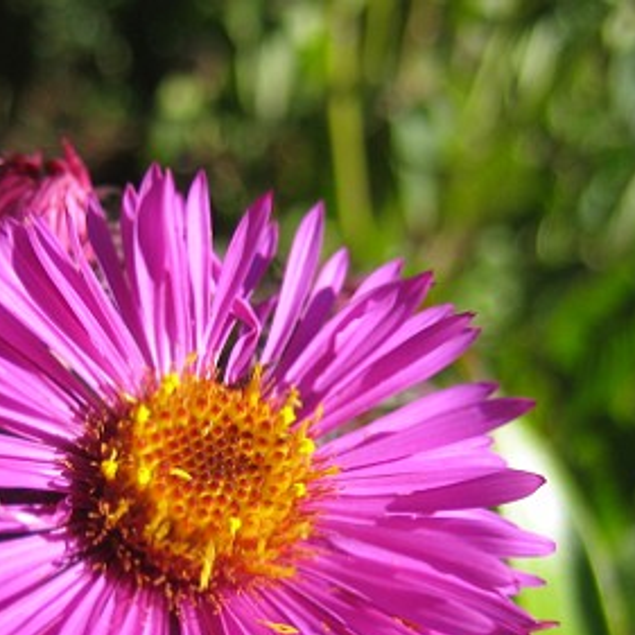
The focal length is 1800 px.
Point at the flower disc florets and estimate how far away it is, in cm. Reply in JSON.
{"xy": [197, 486], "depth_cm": 11.0}
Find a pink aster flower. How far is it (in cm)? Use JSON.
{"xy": [204, 509], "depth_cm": 10.9}
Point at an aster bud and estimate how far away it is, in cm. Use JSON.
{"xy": [5, 204], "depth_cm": 10.5}
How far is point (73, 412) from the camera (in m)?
0.109
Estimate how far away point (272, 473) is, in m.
0.110
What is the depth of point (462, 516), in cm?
10.1
